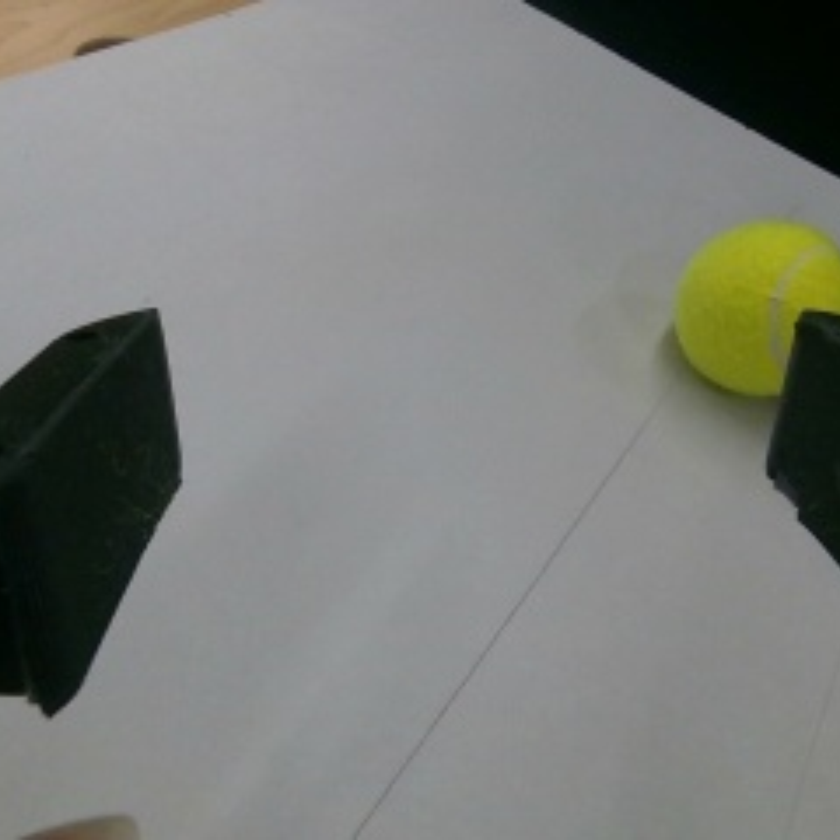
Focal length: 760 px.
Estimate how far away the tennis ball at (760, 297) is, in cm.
26.7
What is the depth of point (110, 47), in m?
0.39
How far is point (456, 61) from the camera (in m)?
0.44
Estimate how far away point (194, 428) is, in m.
0.23
